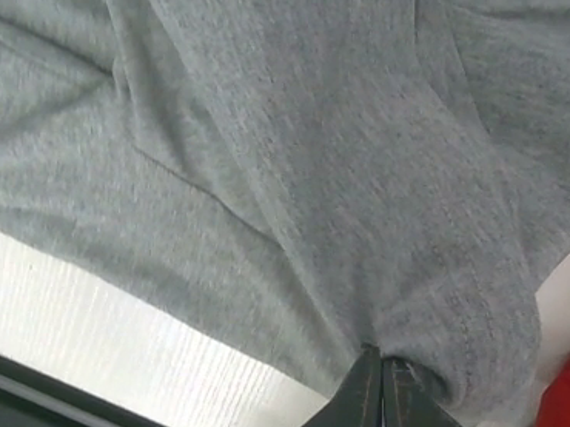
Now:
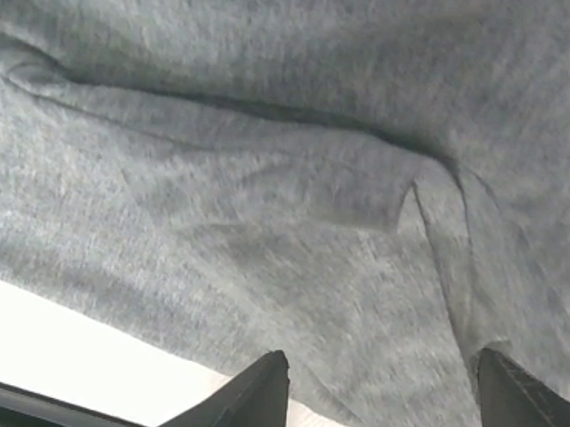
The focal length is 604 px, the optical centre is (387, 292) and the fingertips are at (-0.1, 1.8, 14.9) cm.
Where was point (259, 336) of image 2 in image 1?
[271, 314]
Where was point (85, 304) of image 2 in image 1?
[148, 291]
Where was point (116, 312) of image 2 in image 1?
[170, 297]
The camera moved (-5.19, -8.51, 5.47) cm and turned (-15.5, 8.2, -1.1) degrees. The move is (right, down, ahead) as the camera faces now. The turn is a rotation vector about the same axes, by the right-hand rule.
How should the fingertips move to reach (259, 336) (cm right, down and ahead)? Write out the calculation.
Same point in image 1: (271, 314)
Lens distortion: small
Corrected for the turn = (271, 314) rotated by (15.5, -8.2, 1.1) degrees = (174, 142)
Parallax in y = 142 - 336 = -194 px
Pixels from centre = 142 - 292 = -150 px
Depth = (focal length * move down - pixels from centre * move ahead) / parallax = (604 * (-8.51) - (-150) * 5.47) / (-194) = (-5140.04 - (-820.5)) / (-194) = -4319.54 / (-194) = 22.3 cm
Right of the camera = (x - centre x) * depth / focal length = (259 - 387) * 22.3 / 604 = -4.7 cm
Down from the camera = (y - centre y) * depth / focal length = (336 - 292) * 22.3 / 604 = 1.6 cm
Offset = (right, down, depth) - fingertips = (-4.7, 1.6, 22.3) - (-0.1, 1.8, 14.9) = (-4.6, -0.2, 7.4) cm
Between the fingers? no
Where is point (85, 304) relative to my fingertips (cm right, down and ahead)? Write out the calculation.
Same point in image 1: (148, 291)
Lens distortion: small
Corrected for the turn = (148, 291) rotated by (15.5, -8.2, 1.1) degrees = (30, 111)
Parallax in y = 111 - 304 = -193 px
Pixels from centre = 111 - 292 = -181 px
Depth = (focal length * move down - pixels from centre * move ahead) / parallax = (604 * (-8.51) - (-181) * 5.47) / (-193) = (-5140.04 - (-990.07)) / (-193) = -4149.97 / (-193) = 21.5 cm
Right of the camera = (x - centre x) * depth / focal length = (85 - 387) * 21.5 / 604 = -10.8 cm
Down from the camera = (y - centre y) * depth / focal length = (304 - 292) * 21.5 / 604 = 0.4 cm
Offset = (right, down, depth) - fingertips = (-10.8, 0.4, 21.5) - (-0.1, 1.8, 14.9) = (-10.7, -1.4, 6.6) cm
Between the fingers? no
